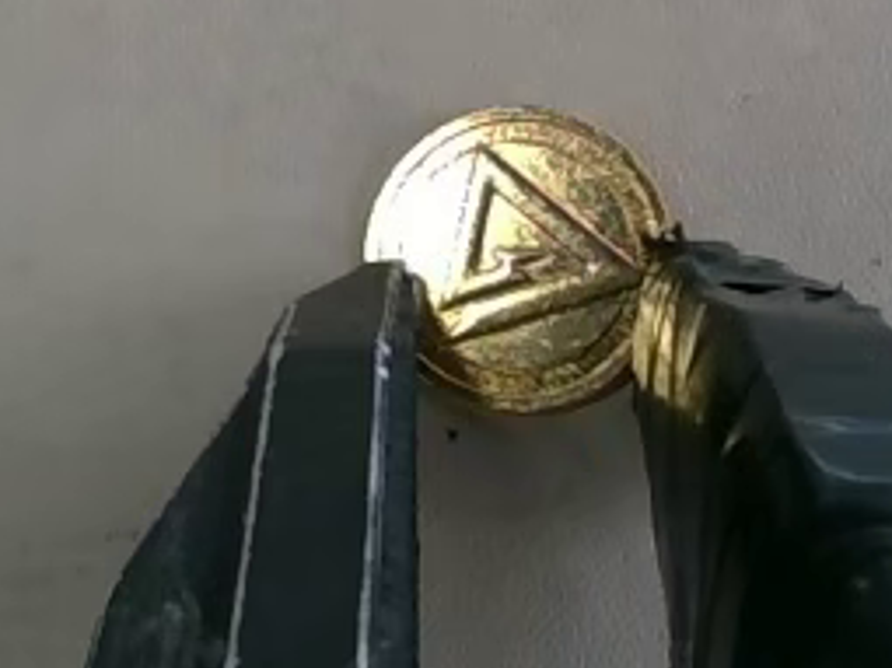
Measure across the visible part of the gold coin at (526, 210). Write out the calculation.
True span: about 2.3 cm
Endpoints: (465, 394), (559, 112)
Span in the image = sqrt((559 - 465)^2 + (394 - 112)^2) = 297 px
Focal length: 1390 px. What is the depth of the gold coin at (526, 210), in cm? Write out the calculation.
Distance = focal length * true span / span in the image = 1390 * 2.3 / 297 = 10.8 cm
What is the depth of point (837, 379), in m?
0.072
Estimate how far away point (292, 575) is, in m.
0.065
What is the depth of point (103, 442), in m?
0.107
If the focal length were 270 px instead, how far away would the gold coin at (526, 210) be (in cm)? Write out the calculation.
Distance = focal length * true span / span in the image = 270 * 2.3 / 297 = 2.1 cm
